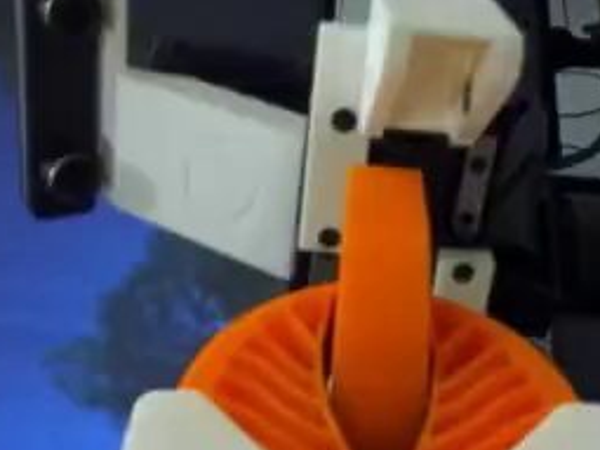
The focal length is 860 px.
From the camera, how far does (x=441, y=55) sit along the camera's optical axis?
213 mm

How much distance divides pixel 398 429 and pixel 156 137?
21.3 centimetres

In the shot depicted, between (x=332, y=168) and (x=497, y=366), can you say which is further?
(x=332, y=168)

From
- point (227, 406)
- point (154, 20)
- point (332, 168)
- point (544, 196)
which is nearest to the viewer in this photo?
point (227, 406)

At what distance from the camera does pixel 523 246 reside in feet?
1.219

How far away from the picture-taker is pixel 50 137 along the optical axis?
1.081 ft

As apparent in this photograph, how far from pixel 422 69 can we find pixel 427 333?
0.100m

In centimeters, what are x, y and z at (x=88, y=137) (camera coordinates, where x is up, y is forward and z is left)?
(3.3, 33.2, 7.9)

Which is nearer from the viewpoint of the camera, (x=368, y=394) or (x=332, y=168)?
(x=368, y=394)

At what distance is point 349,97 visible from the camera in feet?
0.839

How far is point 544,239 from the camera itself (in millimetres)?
392

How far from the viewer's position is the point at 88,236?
253.5 cm

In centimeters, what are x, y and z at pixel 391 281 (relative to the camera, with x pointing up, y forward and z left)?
(-0.9, 13.8, -1.5)

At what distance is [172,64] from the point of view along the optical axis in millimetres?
342

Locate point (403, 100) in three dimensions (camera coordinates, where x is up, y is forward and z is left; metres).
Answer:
(0.033, 0.226, -0.027)

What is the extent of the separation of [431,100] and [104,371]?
2235 mm

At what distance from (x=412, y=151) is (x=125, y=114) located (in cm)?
12.3

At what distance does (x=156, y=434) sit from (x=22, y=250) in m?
2.505

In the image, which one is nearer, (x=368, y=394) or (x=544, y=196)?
(x=368, y=394)

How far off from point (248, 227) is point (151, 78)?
0.067 metres

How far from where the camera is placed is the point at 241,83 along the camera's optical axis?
336mm

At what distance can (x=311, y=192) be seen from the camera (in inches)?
10.66

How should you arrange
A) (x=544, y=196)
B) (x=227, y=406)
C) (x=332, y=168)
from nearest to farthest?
(x=227, y=406) → (x=332, y=168) → (x=544, y=196)
